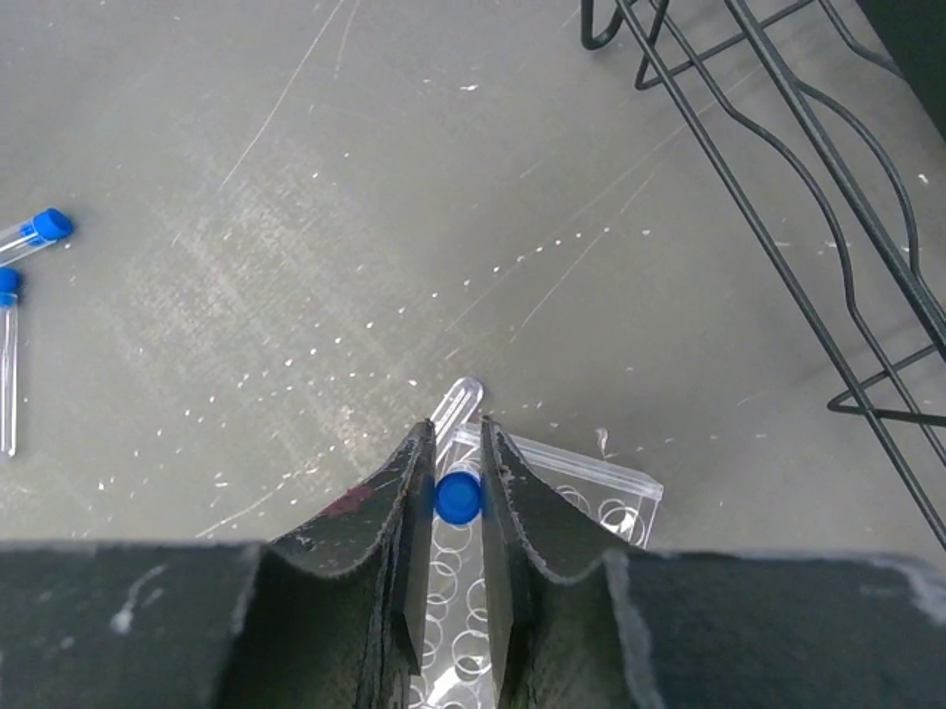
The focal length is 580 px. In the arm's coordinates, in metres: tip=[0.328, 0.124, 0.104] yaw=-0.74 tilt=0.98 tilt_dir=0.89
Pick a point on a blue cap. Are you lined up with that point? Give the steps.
Blue cap: pixel (458, 498)
Going straight down, the gripper lands at: (481, 432)
Offset right in the image: about 0.002 m
Offset up in the image: about -0.014 m
Image right, in the arm's axes = (cos(yaw), sin(yaw)) = (cos(-0.74), sin(-0.74)) = (0.738, -0.674)
Image up, in the arm's axes = (-sin(yaw), cos(yaw)) = (0.674, 0.738)
Move = offset right * image right + offset up * image up = 0.002 * (0.738, -0.674) + (-0.014) * (0.674, 0.738) = (-0.008, -0.012) m
Goal = tip + move = (0.328, 0.124) + (-0.008, -0.012) = (0.320, 0.112) m
Distance to move = sqrt((-0.008)^2 + (-0.012)^2) = 0.014 m
Lined up (within 0.02 m)? 0.014 < 0.02, so yes
